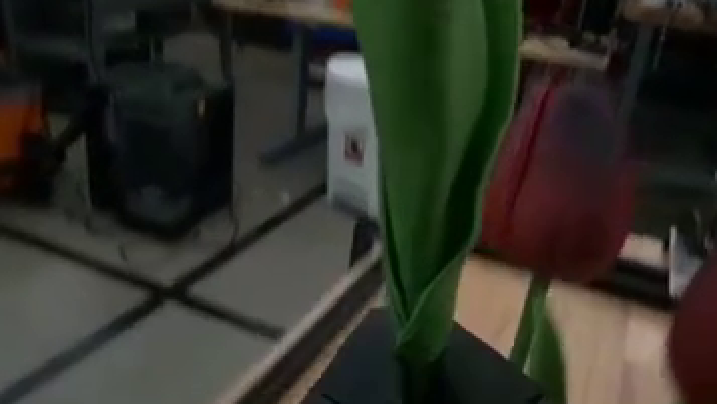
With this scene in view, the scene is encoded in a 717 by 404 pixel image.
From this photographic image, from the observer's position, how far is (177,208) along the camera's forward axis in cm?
258.9

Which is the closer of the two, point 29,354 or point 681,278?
point 681,278

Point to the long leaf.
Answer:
(426, 65)

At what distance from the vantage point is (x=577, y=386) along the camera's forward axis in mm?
576

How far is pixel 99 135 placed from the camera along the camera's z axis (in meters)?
2.564

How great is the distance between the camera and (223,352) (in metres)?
1.934

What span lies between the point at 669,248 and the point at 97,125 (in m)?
2.272

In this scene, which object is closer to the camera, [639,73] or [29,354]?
[29,354]

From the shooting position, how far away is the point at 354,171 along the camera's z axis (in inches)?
114.20

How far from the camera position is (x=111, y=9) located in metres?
3.578

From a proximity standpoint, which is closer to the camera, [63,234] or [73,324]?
[73,324]

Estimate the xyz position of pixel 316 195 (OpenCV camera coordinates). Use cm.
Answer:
(-20.0, -2.6, 307.9)

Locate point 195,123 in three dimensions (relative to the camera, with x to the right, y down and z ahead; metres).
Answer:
(-0.628, -0.300, 2.523)

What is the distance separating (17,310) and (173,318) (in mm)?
486

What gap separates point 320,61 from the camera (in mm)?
3589

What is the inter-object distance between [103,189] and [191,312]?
853 millimetres

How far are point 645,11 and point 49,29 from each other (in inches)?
119.72

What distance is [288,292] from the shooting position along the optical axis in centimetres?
228.7
